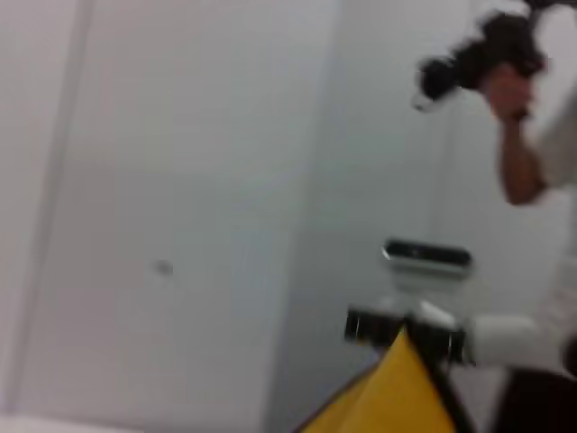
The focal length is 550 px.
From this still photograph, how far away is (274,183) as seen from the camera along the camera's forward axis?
86.7cm

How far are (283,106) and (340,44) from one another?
0.140 metres

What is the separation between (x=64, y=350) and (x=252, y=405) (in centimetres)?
29.0

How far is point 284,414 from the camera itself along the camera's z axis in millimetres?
854

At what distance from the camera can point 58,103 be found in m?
0.789

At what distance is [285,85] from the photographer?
87.5cm

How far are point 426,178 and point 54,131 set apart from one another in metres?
0.579

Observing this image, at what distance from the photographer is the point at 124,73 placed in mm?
840

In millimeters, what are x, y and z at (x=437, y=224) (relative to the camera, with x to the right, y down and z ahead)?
(256, 9, 910)

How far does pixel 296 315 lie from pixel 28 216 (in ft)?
1.375

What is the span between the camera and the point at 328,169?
2.902 ft

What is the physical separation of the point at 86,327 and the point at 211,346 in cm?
18.5

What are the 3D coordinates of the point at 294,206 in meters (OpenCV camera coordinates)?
(0.019, -0.020, 0.871)

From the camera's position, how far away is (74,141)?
821 mm

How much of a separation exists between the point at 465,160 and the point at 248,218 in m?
0.379

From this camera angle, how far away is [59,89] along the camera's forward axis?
787 mm

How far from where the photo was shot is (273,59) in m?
0.875

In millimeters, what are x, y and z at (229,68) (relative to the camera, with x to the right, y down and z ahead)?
(-83, -237, 865)
